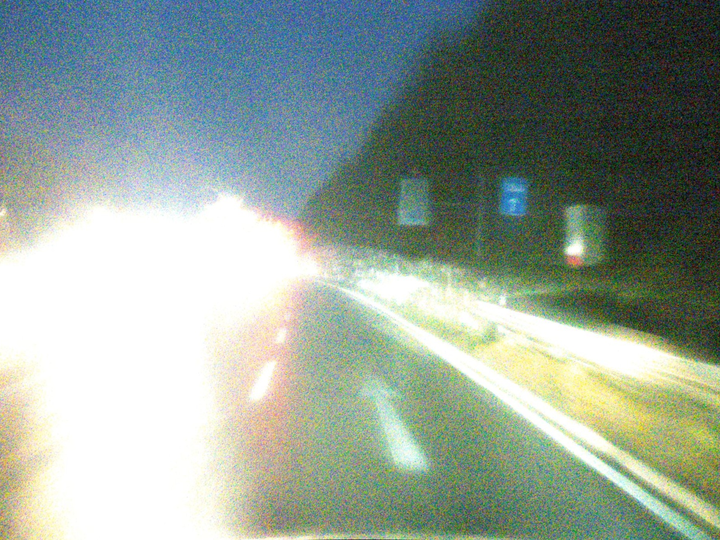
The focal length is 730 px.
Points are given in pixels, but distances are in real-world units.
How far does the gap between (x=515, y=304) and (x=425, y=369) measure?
4.84 metres

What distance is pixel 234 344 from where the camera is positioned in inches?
533

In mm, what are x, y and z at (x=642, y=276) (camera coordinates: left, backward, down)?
(-4636, -11934, 98)

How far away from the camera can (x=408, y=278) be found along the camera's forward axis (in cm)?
2535

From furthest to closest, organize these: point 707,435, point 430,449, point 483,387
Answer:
point 483,387 > point 430,449 > point 707,435

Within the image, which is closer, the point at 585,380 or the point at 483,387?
the point at 585,380

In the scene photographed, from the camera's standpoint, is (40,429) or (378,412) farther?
(378,412)

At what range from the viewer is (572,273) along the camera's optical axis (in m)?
15.2

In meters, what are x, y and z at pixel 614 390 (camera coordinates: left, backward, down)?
(-2.36, -6.73, 1.06)

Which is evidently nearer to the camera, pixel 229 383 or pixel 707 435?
pixel 707 435

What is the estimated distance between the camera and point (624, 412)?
615 cm

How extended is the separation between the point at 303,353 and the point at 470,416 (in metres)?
5.63

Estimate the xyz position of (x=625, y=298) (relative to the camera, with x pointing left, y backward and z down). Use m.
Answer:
(-4.37, -11.96, 0.44)

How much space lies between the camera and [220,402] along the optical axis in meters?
7.85

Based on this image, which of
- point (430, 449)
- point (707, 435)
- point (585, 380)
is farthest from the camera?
point (585, 380)

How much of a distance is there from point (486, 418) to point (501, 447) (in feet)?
3.35

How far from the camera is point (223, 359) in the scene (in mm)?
11423

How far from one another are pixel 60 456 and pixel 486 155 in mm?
9421

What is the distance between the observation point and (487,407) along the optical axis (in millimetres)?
7689

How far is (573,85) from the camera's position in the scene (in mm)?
15114

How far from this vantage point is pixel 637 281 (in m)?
11.9

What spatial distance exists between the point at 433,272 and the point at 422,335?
279 inches

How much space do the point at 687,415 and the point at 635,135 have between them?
1286 centimetres
